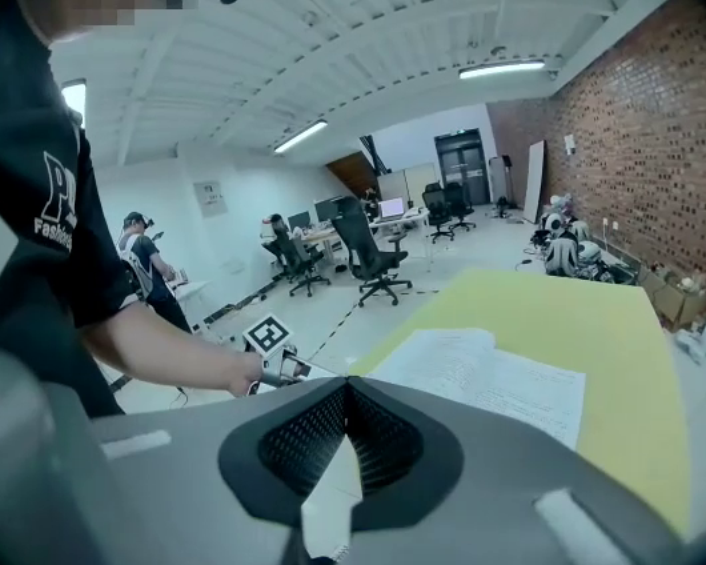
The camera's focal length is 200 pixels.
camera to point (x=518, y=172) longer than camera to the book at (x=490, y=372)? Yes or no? yes
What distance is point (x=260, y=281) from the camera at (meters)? 3.590 meters
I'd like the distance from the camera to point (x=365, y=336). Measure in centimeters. 172.3 centimeters
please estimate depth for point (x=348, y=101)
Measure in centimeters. 285.8 centimeters
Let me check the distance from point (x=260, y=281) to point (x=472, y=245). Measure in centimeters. 383.1 centimeters
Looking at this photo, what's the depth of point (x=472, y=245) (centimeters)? 306.5 centimeters
